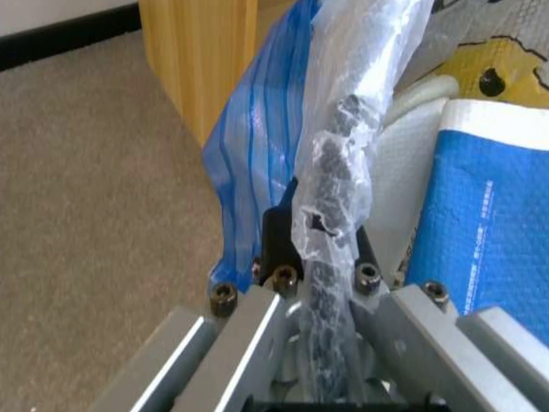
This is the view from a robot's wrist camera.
the spot at (380, 310) depth value (cm): 9
farther one between the spot at (150, 294) and the spot at (427, 371): spot at (150, 294)
distance from camera to the spot at (159, 45) (cm): 63
the spot at (179, 51) to the spot at (150, 294) straight line (cm): 32
the spot at (469, 154) depth estimate (cm): 15
camera depth of the spot at (413, 354) (cm): 8
